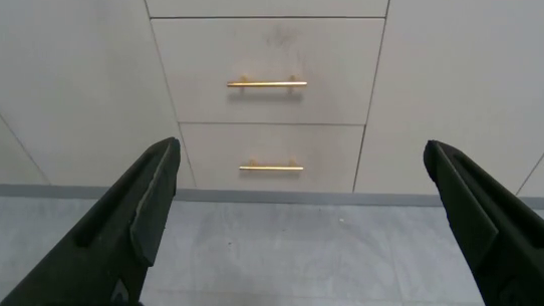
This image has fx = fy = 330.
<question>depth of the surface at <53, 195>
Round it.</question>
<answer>About 0.98 metres</answer>
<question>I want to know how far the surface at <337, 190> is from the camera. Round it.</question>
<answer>About 0.79 metres</answer>
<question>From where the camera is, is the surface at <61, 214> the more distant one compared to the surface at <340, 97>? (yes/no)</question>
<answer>Yes</answer>
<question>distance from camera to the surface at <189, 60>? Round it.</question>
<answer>About 0.60 metres</answer>
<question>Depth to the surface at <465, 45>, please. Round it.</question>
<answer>About 0.55 metres</answer>
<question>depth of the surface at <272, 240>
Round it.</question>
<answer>About 0.83 metres</answer>
